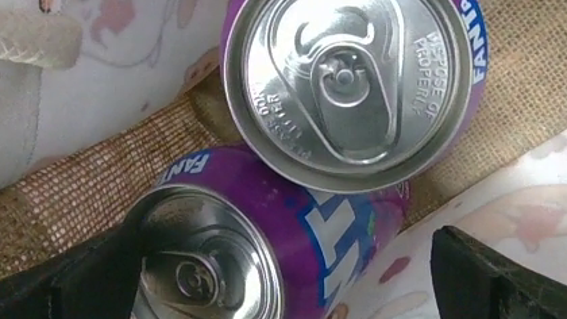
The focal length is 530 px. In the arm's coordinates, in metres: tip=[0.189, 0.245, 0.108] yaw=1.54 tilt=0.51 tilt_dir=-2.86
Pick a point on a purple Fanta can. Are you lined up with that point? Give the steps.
Purple Fanta can: at (253, 254)
Spot straight below the gripper: (296, 229)
Gap right in the image ≈ -0.007 m
Gap up in the image ≈ 0.004 m
Image right, in the arm's axes = (cos(yaw), sin(yaw)) = (cos(1.54), sin(1.54)) = (0.031, 1.000)
Image up, in the arm's axes = (-sin(yaw), cos(yaw)) = (-1.000, 0.031)
Move = gap right × image right + gap up × image up = -0.007 × (0.031, 1.000) + 0.004 × (-1.000, 0.031) = (-0.004, -0.007) m
Target = tip + move = (0.189, 0.245) + (-0.004, -0.007) = (0.185, 0.238) m
Distance to move = √((-0.004)² + (-0.007)²) = 0.008 m
Lined up (within 0.02 m)? 0.008 < 0.02, so yes
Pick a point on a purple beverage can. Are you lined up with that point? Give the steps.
Purple beverage can: at (355, 50)
Spot straight below the gripper: (296, 229)
Gap right in the image ≈ 0.015 m
Gap up in the image ≈ 0.054 m
Image right, in the arm's axes = (cos(yaw), sin(yaw)) = (cos(1.54), sin(1.54)) = (0.031, 1.000)
Image up, in the arm's axes = (-sin(yaw), cos(yaw)) = (-1.000, 0.031)
Move = gap right × image right + gap up × image up = 0.015 × (0.031, 1.000) + 0.054 × (-1.000, 0.031) = (-0.054, 0.017) m
Target = tip + move = (0.189, 0.245) + (-0.054, 0.017) = (0.135, 0.262) m
Distance to move = √((-0.054)² + 0.017²) = 0.057 m
Lined up (within 0.02 m)? 0.057 ≥ 0.02, so no
